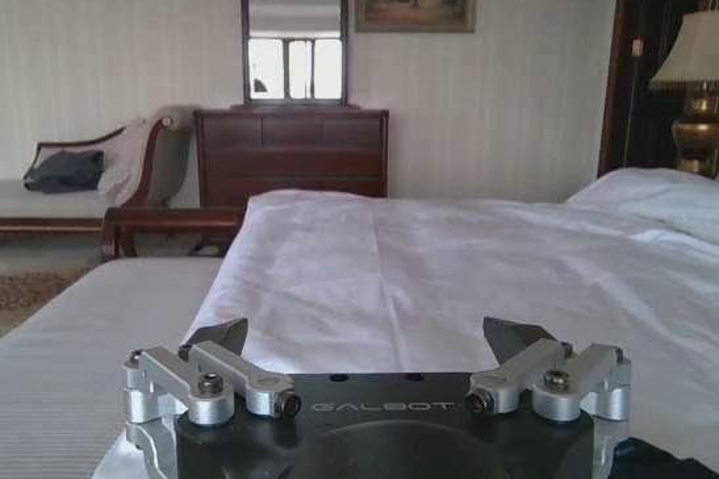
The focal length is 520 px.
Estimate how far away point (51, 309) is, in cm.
122.2
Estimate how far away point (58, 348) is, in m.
1.027
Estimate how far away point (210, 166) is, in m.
3.116
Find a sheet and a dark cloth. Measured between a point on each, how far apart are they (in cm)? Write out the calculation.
Sheet: pixel (346, 282), depth ≈ 90.6 cm
Dark cloth: pixel (63, 173), depth ≈ 300.0 cm
Gap in the image plane ≈ 164.5 cm
Depth gap = 300.0 − 90.6 = 209.4 cm
Distance = √(gap in the image plane² + depth gap²) = √(164.5² + 209.4²) = 266.3 cm
